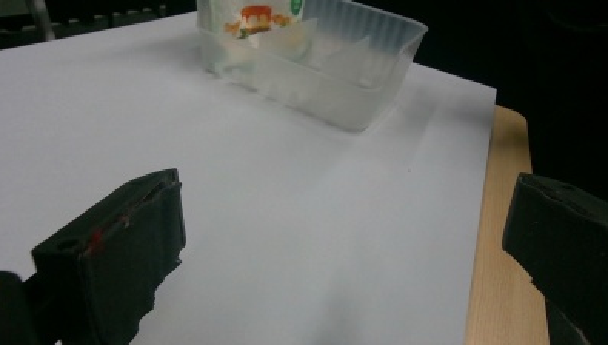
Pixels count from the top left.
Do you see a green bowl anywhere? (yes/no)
no
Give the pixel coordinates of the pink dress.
No pink dress in view, so I can't say.
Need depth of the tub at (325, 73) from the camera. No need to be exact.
33 cm or so.
